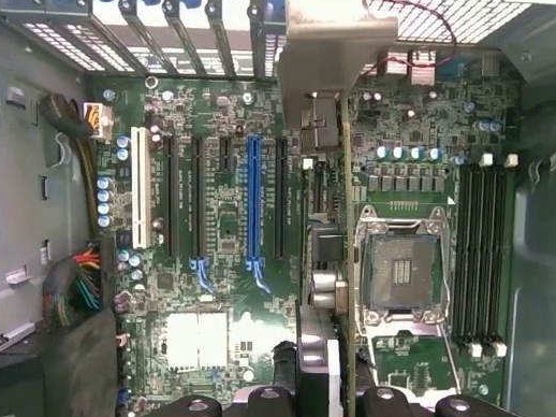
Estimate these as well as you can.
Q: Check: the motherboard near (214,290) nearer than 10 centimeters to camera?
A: no
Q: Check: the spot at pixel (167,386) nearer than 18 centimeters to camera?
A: no
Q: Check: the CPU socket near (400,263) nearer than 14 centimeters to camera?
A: no
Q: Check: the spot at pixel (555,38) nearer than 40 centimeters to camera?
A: yes
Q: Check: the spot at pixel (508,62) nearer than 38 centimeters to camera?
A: yes
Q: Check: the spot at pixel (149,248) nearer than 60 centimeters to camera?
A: yes
